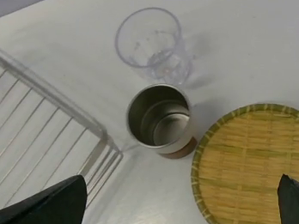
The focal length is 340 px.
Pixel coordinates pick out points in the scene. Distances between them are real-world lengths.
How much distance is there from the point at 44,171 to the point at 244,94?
0.304 metres

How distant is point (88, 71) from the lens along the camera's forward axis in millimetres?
540

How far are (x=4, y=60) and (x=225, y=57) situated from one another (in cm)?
36.1

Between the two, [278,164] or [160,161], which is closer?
[278,164]

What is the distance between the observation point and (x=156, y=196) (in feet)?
1.440

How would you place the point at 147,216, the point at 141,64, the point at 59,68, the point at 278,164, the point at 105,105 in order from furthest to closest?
1. the point at 59,68
2. the point at 105,105
3. the point at 141,64
4. the point at 147,216
5. the point at 278,164

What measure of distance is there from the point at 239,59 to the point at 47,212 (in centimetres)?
40.4

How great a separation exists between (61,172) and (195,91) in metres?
0.222

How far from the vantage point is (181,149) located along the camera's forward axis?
1.349 ft

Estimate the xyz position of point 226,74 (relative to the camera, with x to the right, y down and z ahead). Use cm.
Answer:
(10.7, -5.3, 46.8)

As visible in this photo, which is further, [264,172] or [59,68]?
[59,68]

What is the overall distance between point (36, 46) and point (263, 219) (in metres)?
0.446

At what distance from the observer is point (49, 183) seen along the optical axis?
1.618ft

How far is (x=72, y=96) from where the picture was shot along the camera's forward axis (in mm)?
532

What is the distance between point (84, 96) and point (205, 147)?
0.677 ft

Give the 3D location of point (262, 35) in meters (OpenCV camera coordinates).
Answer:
(0.160, -0.108, 0.473)

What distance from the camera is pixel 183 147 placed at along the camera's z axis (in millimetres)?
413

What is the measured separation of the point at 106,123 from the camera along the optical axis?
49.8cm

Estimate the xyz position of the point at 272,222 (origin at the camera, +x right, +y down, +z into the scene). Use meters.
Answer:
(0.145, 0.130, 0.374)

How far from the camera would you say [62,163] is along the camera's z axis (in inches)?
19.56

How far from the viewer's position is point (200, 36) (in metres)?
0.502

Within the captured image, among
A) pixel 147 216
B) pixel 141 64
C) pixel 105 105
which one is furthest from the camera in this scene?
pixel 105 105

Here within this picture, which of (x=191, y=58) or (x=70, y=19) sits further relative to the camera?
(x=70, y=19)
